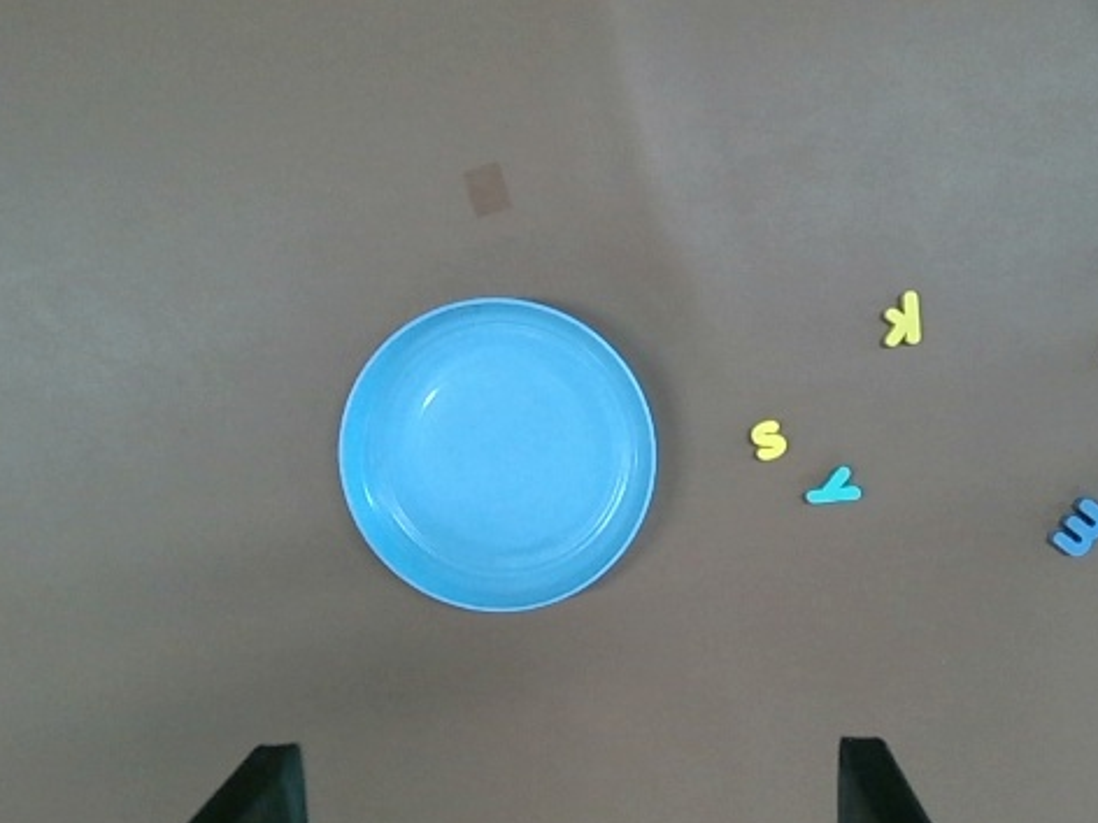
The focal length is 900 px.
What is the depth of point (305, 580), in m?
0.594
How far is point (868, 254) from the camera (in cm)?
57.0
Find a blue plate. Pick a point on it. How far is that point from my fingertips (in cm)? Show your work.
Where the fingertips would meet: pixel (576, 757), depth ~ 16.4 cm
Blue plate: pixel (498, 440), depth ~ 57.9 cm
Forward = object depth - fingertip depth = 57.9 - 16.4 = 41.5 cm
Right of the fingertips ~ -7.6 cm
Down from the fingertips ~ -4.7 cm
Straight-line distance = sqrt(forward**2 + right**2 + down**2) = sqrt(41.5**2 + (-7.6)**2 + (-4.7)**2) = 42.5 cm
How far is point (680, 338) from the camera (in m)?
0.576
